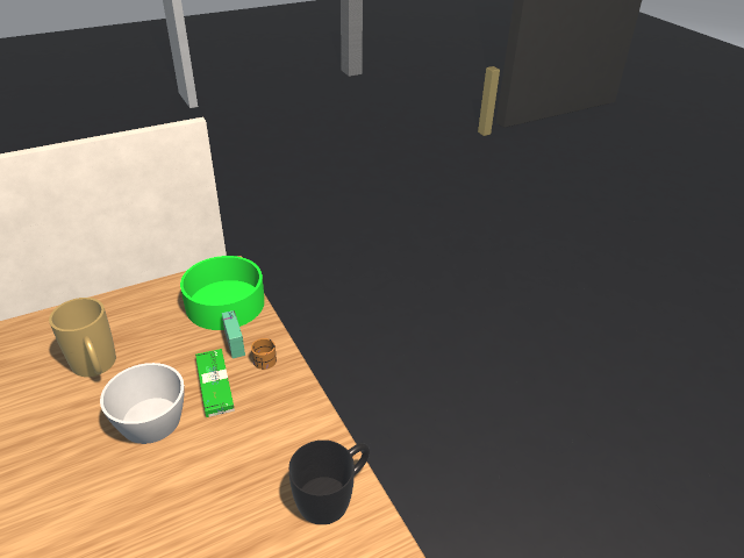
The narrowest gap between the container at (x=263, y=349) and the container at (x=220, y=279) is 0.08 m.
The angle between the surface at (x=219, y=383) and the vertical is 90°.
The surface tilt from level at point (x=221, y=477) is 0°.
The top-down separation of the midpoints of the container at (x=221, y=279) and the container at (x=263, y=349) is 0.17 m.
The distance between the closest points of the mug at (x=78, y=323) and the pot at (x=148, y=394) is 0.05 m.
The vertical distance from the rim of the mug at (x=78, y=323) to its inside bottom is 0.10 m.
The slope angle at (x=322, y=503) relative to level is 88°.
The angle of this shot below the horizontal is 38°.
